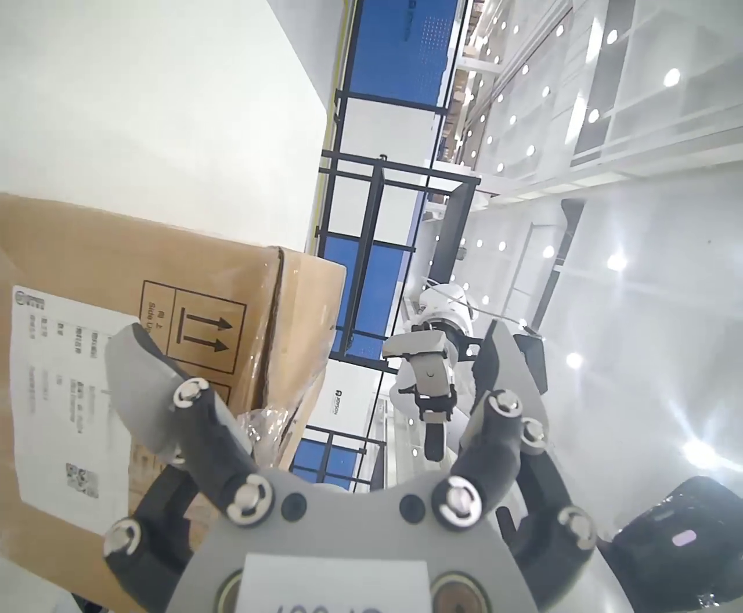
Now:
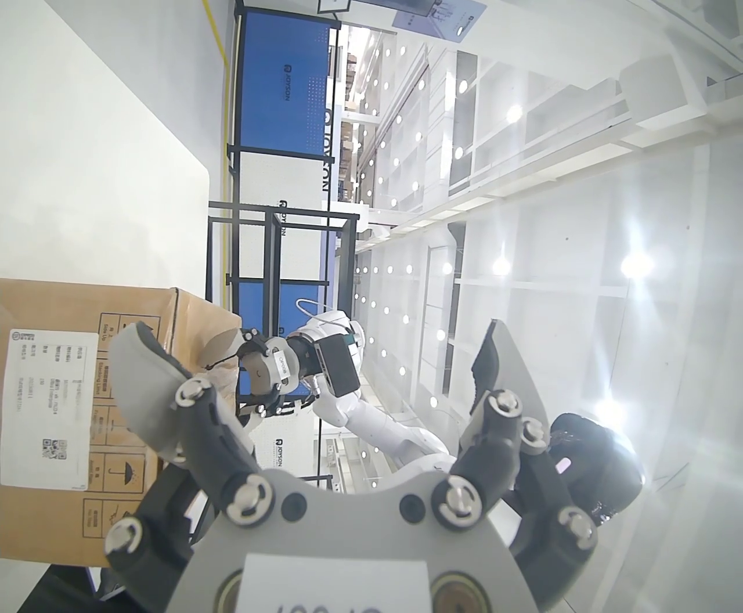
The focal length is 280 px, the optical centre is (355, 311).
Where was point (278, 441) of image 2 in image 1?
[338, 392]
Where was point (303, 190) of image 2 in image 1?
[405, 144]
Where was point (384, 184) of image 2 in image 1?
[493, 144]
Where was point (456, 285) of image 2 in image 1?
[555, 272]
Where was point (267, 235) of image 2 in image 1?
[372, 192]
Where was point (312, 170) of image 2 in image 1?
[418, 122]
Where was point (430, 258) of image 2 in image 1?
[530, 237]
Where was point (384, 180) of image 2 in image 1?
[494, 140]
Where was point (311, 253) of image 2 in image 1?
[402, 215]
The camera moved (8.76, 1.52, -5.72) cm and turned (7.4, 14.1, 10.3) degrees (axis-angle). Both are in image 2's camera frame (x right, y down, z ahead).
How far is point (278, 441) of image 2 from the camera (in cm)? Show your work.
Match in image 1: (338, 392)
Lens distortion: small
Without the rotation = (338, 392) rotated by (-7.4, -14.1, -10.3) degrees = (284, 446)
Shift in x = 284 − 278 = 6 px, too small to triangulate
Depth ≈ 340.6 cm
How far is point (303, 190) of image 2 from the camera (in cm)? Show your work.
Match in image 1: (405, 144)
Lens distortion: small
Without the rotation = (405, 144) rotated by (-7.4, -14.1, -10.3) degrees = (309, 190)
Shift in x = 309 − 303 = 6 px, too small to triangulate
Depth ≈ 301.2 cm
